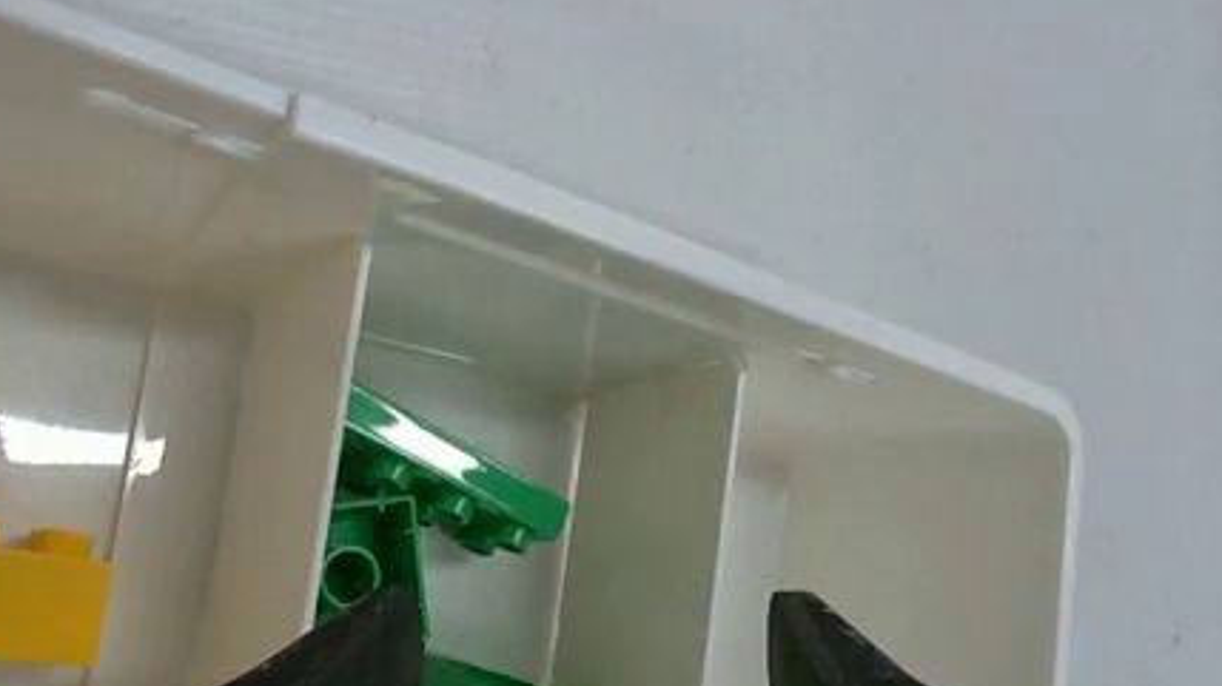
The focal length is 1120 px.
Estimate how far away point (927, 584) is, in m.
0.293
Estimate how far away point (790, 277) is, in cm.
34.8
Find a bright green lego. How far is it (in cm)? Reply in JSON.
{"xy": [397, 456], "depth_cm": 23.0}
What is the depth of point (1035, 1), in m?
0.434
